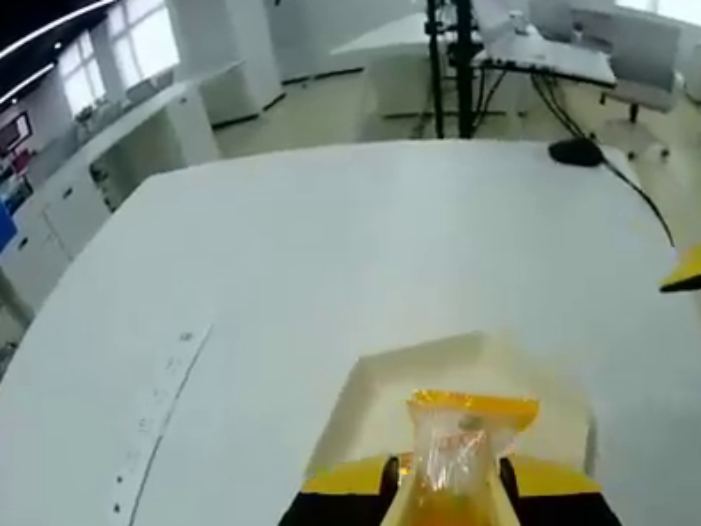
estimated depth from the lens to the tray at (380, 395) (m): 0.32
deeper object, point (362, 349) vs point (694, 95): point (694, 95)
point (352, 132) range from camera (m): 2.82
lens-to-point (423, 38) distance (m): 1.82
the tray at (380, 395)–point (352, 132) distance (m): 2.74
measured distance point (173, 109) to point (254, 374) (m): 2.75
